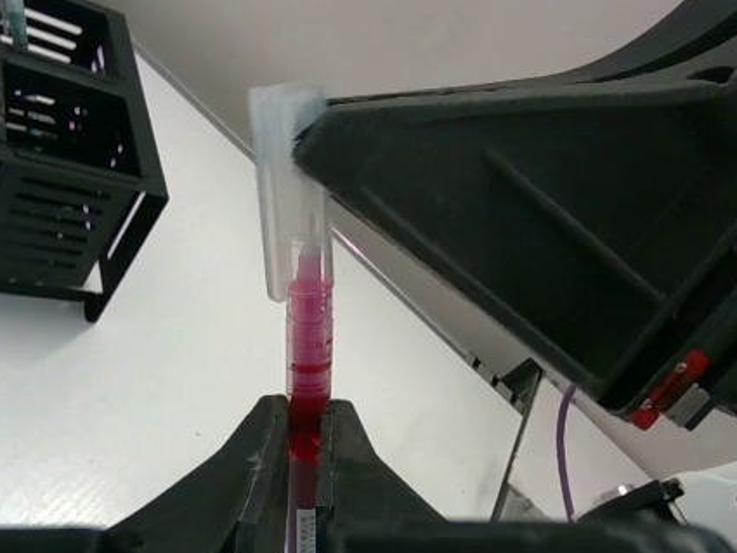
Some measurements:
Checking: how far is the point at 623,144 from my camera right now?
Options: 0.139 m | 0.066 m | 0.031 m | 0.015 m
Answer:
0.139 m
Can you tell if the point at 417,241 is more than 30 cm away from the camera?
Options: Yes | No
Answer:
No
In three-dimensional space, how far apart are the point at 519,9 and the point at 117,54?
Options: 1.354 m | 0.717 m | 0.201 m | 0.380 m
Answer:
0.380 m
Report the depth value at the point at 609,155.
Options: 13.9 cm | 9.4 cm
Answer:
13.9 cm
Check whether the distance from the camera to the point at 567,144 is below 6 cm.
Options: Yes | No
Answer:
No
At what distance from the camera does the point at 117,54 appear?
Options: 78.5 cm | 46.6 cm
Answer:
46.6 cm
